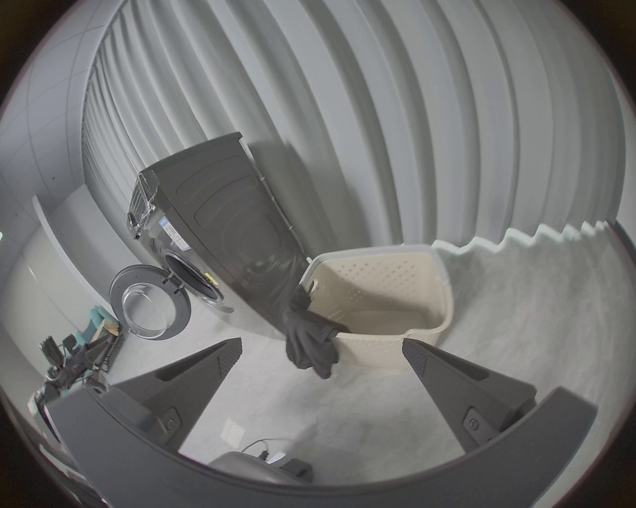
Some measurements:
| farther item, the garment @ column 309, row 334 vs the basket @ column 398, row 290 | basket |
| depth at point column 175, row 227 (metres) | 0.36 |
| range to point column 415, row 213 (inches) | 28 |
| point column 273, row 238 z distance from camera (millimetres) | 679 |
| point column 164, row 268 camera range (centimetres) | 69 |
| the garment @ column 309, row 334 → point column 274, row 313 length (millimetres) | 297 |
